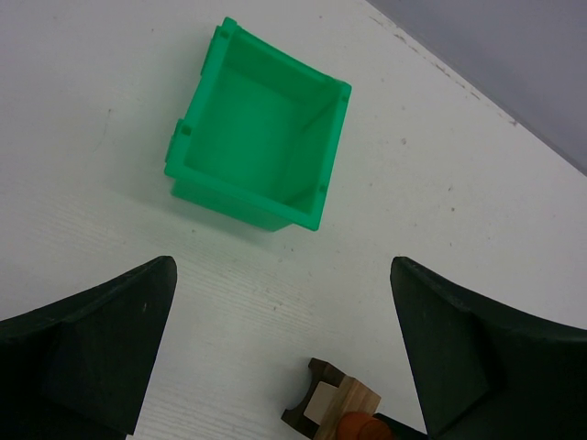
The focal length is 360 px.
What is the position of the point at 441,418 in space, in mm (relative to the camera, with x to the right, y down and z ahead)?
(39, 53, 97)

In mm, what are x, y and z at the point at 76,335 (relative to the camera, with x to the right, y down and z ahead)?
(-50, 25, 79)

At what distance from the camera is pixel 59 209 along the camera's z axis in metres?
0.277

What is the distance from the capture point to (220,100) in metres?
0.362

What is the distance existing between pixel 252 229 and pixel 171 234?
0.240ft

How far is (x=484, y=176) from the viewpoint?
515 mm

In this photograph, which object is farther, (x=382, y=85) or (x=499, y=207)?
(x=499, y=207)

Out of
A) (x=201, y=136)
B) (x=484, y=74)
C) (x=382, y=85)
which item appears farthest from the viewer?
(x=484, y=74)

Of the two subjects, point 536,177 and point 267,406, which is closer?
point 267,406

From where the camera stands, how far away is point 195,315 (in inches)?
11.70

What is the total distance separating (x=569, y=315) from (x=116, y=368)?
648 mm

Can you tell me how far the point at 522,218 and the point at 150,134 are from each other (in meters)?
0.522

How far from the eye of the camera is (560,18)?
18.69 inches

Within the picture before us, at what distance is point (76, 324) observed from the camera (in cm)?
7.9

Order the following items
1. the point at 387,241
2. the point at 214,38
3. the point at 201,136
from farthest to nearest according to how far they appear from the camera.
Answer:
the point at 387,241 > the point at 201,136 > the point at 214,38

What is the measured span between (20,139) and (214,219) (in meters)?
0.161

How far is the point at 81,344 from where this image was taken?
80 millimetres

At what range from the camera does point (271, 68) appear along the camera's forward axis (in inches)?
14.15

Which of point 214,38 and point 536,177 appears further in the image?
point 536,177

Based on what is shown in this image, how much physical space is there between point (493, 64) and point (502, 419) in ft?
2.028

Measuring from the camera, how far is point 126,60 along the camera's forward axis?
0.327m

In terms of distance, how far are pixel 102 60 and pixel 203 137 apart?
0.357 feet

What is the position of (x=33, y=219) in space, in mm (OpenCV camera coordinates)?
(-202, -3, 268)
